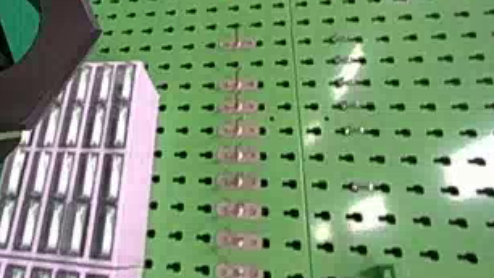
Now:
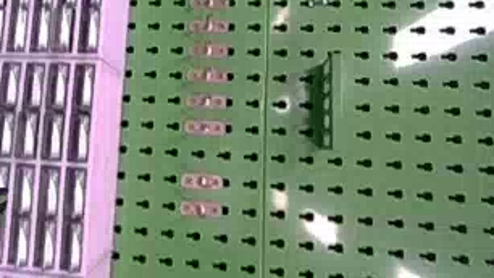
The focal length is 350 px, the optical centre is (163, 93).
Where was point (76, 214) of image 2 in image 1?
out of view
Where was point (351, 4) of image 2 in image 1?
[403, 188]
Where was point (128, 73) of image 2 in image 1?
[148, 262]
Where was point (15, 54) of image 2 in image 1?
[20, 253]
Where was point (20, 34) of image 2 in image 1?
[29, 230]
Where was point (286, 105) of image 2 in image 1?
out of view
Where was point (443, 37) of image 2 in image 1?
out of view
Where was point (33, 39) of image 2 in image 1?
[42, 237]
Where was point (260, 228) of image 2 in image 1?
out of view
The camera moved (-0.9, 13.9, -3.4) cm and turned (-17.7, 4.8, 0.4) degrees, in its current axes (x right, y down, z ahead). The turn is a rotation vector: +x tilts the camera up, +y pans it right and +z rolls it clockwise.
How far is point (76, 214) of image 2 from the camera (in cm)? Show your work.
Match in image 1: out of view, so can't triangulate
Depth by eye: about 51.7 cm
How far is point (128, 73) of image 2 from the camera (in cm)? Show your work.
Match in image 1: (148, 262)
Lens distortion: small
Without the rotation = (148, 262) rotated by (17.7, -4.8, -0.4) degrees = (122, 143)
Disparity in y = 143 - 73 = 70 px
Pixels from centre = 143 - 93 = 50 px
Depth = (focal length * move down - pixels from centre * move ahead) / disparity = (350 * 13.9 - 50 * (-3.4)) / 70 = (4865 - (-170)) / 70 = 5035 / 70 = 71.9 cm
